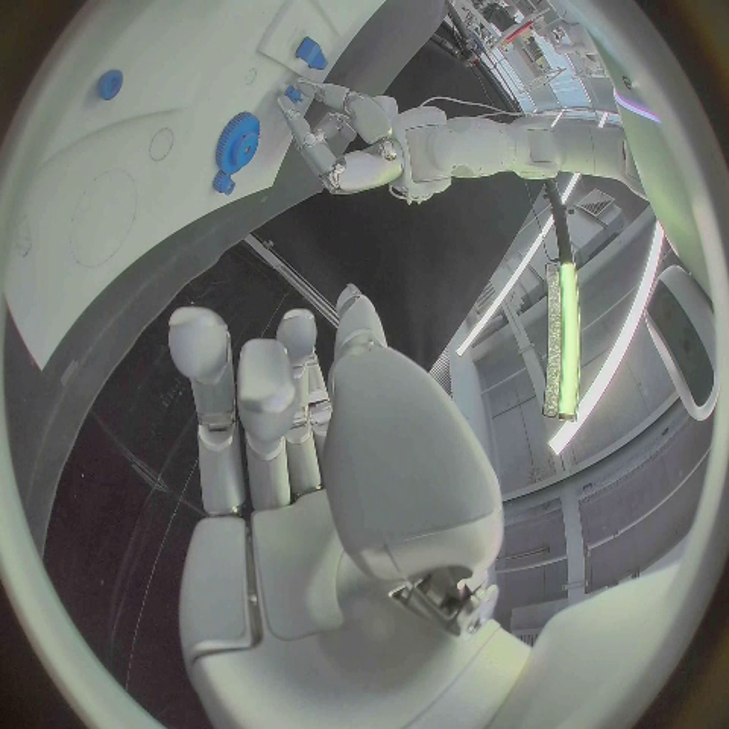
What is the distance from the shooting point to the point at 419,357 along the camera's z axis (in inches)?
48.03

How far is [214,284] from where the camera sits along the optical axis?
29.79 inches

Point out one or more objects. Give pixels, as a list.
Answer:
- blue gear [236,145]

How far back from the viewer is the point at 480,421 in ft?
6.960

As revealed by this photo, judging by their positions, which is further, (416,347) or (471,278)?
(416,347)

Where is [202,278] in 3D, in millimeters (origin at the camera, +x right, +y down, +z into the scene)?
(-668, -294, 711)

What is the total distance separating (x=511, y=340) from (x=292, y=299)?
286.1cm

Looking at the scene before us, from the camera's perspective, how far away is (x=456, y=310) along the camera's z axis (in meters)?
1.033

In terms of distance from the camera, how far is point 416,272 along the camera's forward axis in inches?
38.05

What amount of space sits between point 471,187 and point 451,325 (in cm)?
59.6

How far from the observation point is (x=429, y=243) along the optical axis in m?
0.883

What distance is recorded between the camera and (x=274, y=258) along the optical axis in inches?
39.68

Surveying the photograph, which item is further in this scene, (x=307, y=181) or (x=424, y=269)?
(x=424, y=269)

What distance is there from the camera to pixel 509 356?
242.7cm

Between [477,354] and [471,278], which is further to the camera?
[477,354]

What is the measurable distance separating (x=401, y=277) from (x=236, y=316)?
797mm

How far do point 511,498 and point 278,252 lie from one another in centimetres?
276.1

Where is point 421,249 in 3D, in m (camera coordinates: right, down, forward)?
(0.308, -0.439, 0.903)
